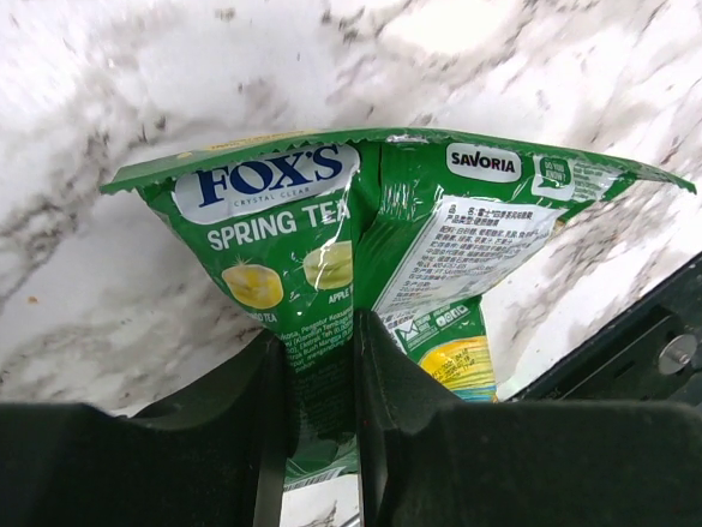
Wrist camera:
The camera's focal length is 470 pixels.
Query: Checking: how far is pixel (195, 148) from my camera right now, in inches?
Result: The camera is 6.4 in from pixel (195, 148).
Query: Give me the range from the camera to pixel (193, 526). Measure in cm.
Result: Estimated at 6.0 cm.
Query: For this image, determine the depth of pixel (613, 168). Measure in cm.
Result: Maybe 12.3 cm.
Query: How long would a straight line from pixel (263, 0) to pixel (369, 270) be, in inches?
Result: Looks like 3.7 in.
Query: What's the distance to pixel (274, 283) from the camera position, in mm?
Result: Somewhere near 108 mm.
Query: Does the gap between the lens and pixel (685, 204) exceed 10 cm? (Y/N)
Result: Y
